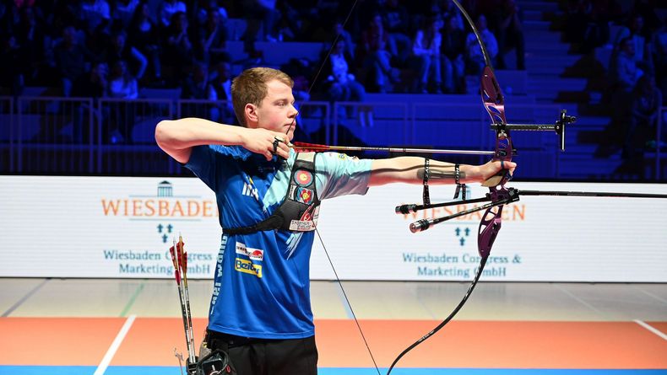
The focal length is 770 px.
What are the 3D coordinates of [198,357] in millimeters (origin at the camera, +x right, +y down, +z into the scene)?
(-390, 494, 2238)

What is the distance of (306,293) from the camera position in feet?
7.46

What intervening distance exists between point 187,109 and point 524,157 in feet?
12.9

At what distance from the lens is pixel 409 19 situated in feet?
35.0

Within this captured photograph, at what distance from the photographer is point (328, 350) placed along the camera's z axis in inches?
204

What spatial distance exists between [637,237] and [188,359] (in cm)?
651

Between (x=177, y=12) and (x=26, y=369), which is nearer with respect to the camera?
(x=26, y=369)

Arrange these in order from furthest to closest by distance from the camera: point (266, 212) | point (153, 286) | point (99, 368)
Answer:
point (153, 286), point (99, 368), point (266, 212)

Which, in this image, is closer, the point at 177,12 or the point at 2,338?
the point at 2,338

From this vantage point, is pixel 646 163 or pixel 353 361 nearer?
pixel 353 361

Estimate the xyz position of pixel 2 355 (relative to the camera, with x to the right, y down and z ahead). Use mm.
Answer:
(-2138, 1084, 4980)

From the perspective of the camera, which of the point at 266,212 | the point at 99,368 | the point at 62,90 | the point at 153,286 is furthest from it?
the point at 62,90

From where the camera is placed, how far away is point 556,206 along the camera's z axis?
7781 millimetres

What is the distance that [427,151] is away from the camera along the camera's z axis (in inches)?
89.8

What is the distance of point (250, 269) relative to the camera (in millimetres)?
2189

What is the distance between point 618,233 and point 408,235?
2.15 meters

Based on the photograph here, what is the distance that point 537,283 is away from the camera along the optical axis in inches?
311

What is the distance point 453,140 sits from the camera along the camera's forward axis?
914 cm

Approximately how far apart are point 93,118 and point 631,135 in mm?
6526

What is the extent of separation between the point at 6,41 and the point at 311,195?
8.72 meters

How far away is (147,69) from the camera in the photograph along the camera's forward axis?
978cm

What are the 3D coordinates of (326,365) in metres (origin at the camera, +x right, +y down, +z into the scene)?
(-0.04, 1.11, 4.80)

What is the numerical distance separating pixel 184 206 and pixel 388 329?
2.77 m
